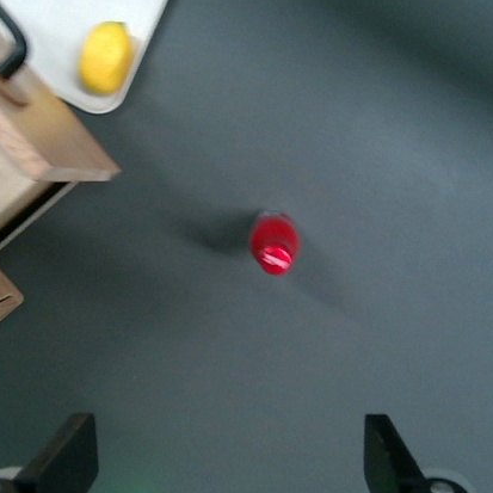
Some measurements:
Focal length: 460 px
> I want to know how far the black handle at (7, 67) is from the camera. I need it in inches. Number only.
11.5
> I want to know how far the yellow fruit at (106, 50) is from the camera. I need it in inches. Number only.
19.9
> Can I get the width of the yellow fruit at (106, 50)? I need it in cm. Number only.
5.4
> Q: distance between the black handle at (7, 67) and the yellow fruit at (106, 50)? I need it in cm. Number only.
23.9
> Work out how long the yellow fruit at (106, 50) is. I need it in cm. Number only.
7.9
